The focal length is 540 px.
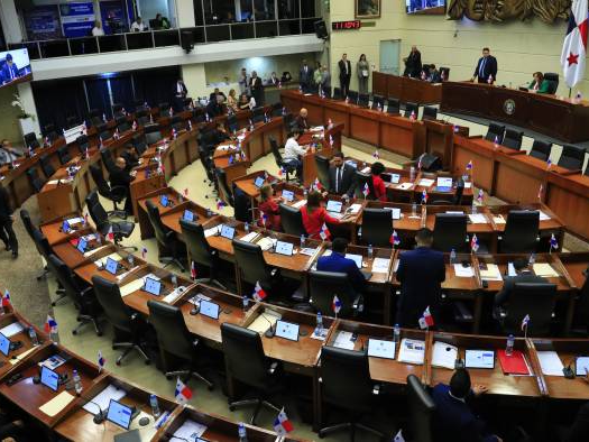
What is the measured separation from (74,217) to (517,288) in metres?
6.54

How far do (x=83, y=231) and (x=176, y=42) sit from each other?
12335 mm

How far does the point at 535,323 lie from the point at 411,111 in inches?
329

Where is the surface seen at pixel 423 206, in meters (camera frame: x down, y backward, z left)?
(-0.20, -7.74, -1.85)

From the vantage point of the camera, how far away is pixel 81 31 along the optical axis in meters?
19.5

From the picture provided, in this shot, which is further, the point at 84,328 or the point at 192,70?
the point at 192,70

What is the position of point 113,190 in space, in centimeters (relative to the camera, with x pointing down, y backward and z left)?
(-60, -1028, 350)

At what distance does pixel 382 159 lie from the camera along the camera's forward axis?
13.0 meters

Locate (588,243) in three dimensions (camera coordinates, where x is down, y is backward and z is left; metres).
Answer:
(0.35, -8.37, -4.51)

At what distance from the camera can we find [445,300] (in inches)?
237

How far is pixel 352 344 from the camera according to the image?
16.3 ft

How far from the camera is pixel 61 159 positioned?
1211 centimetres

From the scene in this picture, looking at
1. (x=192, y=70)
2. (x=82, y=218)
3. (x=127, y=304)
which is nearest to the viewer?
(x=127, y=304)

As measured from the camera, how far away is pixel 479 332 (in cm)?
614

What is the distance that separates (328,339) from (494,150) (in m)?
6.57

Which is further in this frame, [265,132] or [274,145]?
[265,132]

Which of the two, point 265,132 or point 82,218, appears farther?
point 265,132

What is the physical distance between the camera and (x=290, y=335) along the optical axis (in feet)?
16.8

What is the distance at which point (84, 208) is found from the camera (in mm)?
11167

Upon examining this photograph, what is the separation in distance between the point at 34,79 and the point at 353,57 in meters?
11.1

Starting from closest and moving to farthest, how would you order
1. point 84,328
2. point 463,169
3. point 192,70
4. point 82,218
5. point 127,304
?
point 127,304 < point 84,328 < point 82,218 < point 463,169 < point 192,70

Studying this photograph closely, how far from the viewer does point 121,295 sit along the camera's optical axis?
5.99 metres

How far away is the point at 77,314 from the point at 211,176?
4.88 metres
